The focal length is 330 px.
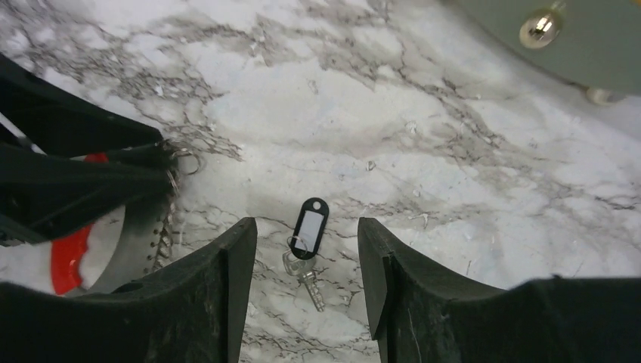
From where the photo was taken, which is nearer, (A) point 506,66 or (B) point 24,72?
(B) point 24,72

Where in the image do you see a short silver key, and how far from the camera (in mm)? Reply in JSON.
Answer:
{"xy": [311, 285], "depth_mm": 251}

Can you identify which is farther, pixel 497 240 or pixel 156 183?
pixel 497 240

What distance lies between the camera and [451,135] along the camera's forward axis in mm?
261

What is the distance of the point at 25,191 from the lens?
177 mm

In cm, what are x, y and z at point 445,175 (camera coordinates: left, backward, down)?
(-9.7, -25.8, -0.7)

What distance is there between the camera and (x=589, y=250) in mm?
250

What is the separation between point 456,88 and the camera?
0.264 meters

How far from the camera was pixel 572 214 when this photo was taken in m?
0.253

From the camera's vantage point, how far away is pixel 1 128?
211 mm

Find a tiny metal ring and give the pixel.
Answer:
(292, 246)

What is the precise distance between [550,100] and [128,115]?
344 mm

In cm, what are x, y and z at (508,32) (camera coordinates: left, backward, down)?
(-12.3, -21.4, -10.0)

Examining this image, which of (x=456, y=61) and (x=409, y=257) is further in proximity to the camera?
(x=456, y=61)

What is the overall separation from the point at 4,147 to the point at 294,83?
0.183 meters

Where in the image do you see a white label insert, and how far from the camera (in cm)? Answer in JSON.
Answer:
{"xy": [308, 225], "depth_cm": 25.5}

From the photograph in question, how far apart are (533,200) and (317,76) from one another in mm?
198

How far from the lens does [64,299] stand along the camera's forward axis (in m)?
0.042

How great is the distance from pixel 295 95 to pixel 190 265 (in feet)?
0.656

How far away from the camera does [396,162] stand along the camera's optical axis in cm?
26.0
